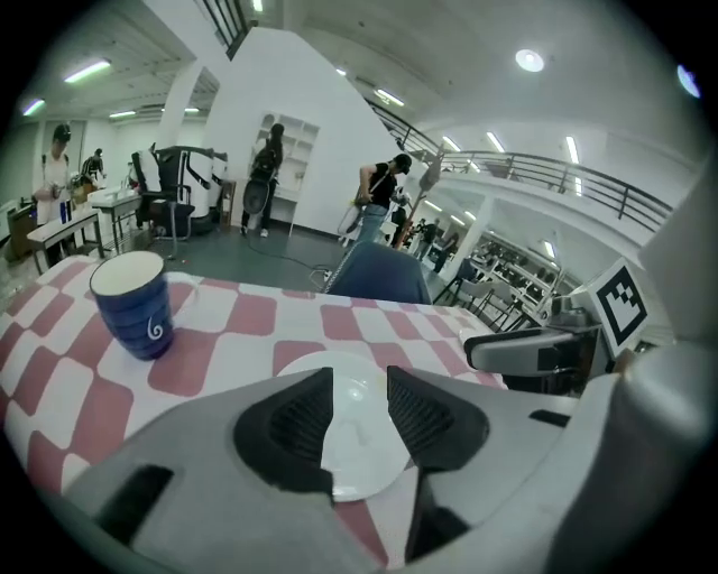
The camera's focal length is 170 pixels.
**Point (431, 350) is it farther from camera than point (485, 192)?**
No

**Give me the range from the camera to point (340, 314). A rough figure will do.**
Roughly 30 centimeters.

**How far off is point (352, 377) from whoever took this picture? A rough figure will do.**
I'd estimate 19 centimeters.

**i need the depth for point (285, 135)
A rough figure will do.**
Estimated at 207 centimeters.

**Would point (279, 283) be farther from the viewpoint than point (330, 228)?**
No

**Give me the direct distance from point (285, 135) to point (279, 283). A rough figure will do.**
Around 251 centimeters.

